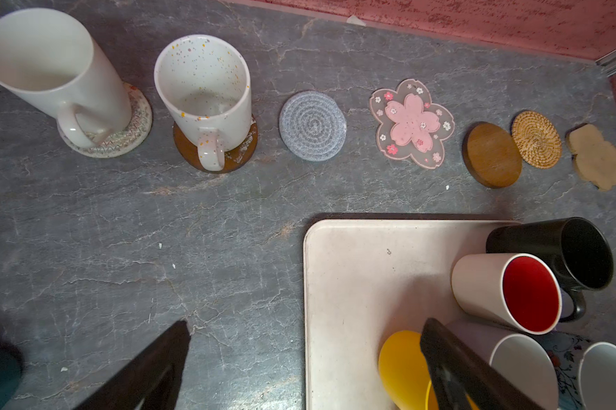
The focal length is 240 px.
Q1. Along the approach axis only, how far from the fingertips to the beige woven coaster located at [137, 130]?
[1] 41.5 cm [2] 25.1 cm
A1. 2

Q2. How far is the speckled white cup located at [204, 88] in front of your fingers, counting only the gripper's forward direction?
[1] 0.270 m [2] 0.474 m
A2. 1

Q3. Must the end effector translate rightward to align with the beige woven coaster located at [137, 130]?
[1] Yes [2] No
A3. 2

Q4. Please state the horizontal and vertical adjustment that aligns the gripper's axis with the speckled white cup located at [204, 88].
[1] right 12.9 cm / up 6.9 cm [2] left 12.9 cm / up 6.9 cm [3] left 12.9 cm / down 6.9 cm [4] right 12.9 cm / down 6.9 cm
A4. 2

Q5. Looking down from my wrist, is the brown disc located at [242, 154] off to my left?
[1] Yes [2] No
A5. 1

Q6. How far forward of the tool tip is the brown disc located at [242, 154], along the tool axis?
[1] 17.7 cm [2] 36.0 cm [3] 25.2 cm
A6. 3

